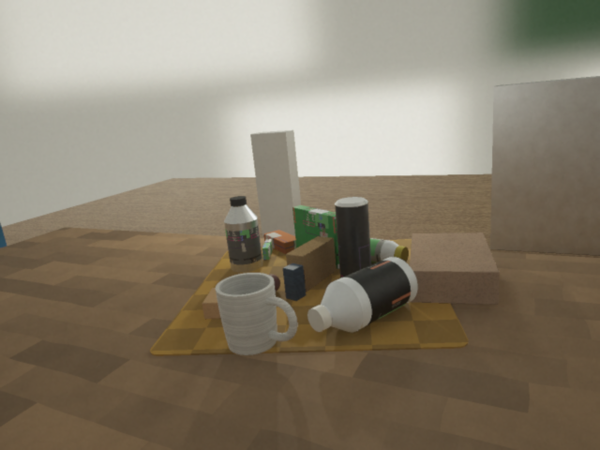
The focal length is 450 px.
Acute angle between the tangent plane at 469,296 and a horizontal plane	90°
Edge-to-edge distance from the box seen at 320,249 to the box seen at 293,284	0.8 cm
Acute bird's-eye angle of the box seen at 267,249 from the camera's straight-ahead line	5°
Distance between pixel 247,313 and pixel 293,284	15.7 cm
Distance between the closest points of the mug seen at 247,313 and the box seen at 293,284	8.7 cm
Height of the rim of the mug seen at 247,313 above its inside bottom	8.0 cm
